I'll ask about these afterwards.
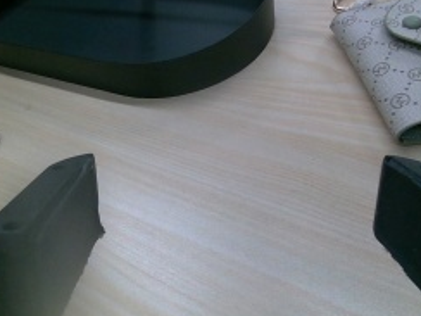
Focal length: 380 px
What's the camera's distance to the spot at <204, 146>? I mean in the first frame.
22 centimetres.
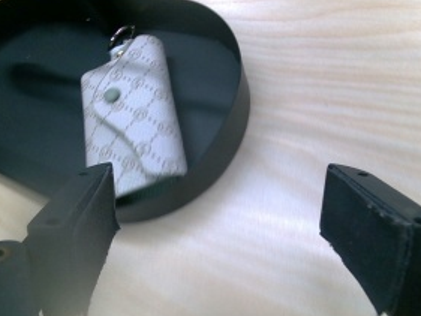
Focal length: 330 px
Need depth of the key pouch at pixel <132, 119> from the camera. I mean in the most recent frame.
19 centimetres.
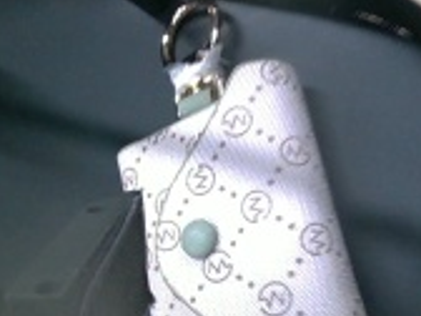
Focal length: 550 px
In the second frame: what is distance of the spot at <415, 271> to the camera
7 centimetres.
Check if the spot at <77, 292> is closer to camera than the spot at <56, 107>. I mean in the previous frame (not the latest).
Yes.
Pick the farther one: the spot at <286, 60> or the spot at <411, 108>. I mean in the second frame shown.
The spot at <286, 60>.
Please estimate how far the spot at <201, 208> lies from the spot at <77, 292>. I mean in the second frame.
12 centimetres.
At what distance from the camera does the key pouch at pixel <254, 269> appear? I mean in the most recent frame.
14 centimetres.
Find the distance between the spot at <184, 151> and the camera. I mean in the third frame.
16 centimetres.
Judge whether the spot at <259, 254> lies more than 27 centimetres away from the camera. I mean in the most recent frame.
No.
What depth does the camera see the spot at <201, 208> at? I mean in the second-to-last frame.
18 centimetres.
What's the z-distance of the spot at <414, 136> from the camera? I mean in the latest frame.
15 centimetres.
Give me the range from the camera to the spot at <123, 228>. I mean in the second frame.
19 centimetres.
